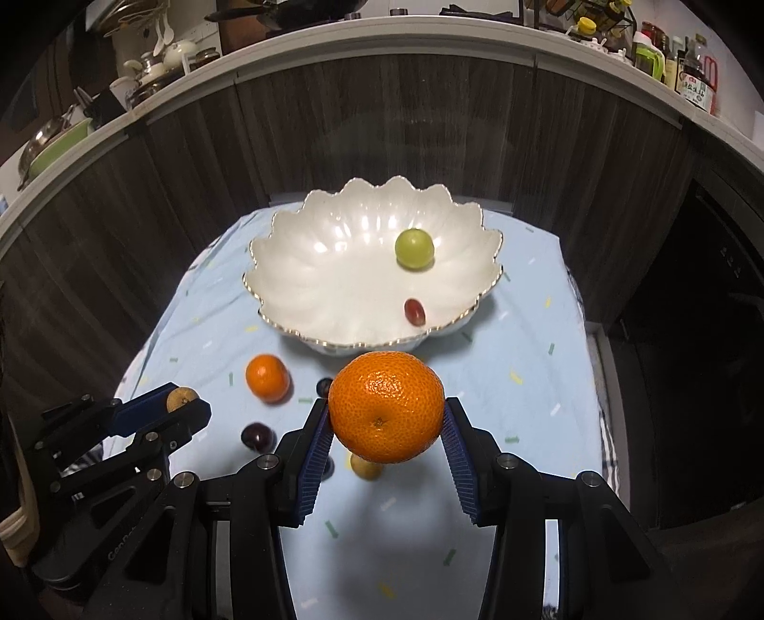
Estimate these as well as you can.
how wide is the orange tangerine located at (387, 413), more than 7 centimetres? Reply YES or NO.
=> NO
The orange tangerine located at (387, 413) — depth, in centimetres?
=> The orange tangerine located at (387, 413) sits about 10.1 centimetres away.
